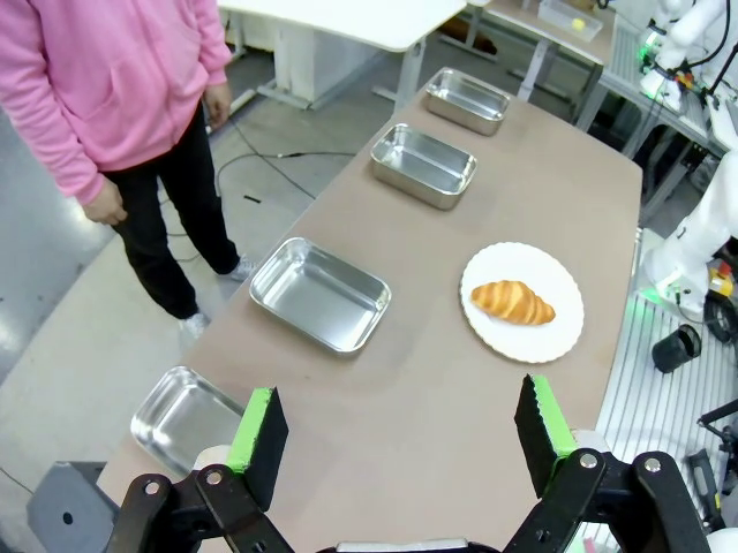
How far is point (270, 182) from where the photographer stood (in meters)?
1.90

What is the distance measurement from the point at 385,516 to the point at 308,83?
2.10 meters

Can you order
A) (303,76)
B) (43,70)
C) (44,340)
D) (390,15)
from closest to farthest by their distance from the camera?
1. (43,70)
2. (390,15)
3. (44,340)
4. (303,76)

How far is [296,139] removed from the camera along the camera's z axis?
204.5cm

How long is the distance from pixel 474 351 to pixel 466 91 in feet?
2.15

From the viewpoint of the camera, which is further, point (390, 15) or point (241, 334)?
point (390, 15)

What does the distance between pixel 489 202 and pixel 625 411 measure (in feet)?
1.73

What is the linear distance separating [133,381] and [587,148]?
1.70 metres

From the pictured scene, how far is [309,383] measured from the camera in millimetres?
574

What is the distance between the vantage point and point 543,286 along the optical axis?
68.2 centimetres

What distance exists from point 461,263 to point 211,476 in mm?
644

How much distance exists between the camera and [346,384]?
1.898 feet

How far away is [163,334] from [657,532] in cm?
169.9

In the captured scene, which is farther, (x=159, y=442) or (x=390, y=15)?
(x=390, y=15)

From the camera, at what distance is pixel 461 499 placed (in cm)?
50.8

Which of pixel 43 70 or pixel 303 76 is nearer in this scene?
pixel 43 70

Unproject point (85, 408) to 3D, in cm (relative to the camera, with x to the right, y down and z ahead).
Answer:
(-110.8, 49.2, 132.3)

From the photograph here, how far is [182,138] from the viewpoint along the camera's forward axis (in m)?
0.92

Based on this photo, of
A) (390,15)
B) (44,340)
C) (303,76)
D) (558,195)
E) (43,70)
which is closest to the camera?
(43,70)

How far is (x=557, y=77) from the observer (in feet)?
8.70

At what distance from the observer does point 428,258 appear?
699 mm

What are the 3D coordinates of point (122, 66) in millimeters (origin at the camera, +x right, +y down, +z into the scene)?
(-437, -385, 581)

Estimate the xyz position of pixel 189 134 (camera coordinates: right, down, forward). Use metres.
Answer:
(-0.446, -0.370, 0.932)
